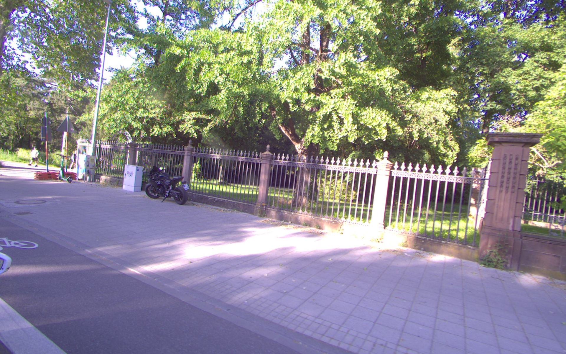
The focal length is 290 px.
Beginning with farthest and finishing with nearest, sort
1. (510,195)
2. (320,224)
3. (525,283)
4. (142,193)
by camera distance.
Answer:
1. (142,193)
2. (320,224)
3. (510,195)
4. (525,283)

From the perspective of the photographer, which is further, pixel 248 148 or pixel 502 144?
pixel 248 148

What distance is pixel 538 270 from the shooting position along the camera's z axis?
5.84 m

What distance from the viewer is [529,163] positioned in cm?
595

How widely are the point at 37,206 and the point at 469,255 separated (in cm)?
1107

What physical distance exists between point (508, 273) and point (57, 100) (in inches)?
3087

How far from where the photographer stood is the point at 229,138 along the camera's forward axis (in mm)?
27056

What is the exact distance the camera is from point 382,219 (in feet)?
24.3

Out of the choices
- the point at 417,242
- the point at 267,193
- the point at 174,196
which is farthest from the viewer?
the point at 174,196

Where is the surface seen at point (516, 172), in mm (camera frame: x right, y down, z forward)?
(4758, -255, 5974)

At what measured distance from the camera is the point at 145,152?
12729mm

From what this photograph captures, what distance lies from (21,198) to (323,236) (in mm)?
9198

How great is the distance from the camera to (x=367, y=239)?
24.7ft

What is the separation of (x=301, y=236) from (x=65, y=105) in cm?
7316

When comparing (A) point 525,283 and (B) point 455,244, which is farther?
(B) point 455,244

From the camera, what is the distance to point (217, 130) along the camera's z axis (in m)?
27.1

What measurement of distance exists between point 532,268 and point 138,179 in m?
12.9

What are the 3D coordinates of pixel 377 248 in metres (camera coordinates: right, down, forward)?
(2.17, 1.43, 6.79)

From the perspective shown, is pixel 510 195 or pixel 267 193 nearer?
pixel 510 195

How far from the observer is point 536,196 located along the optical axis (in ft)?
39.3

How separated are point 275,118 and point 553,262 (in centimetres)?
931

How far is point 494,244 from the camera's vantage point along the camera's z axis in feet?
19.8

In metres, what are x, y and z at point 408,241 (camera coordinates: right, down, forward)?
(3.02, 1.32, 7.06)
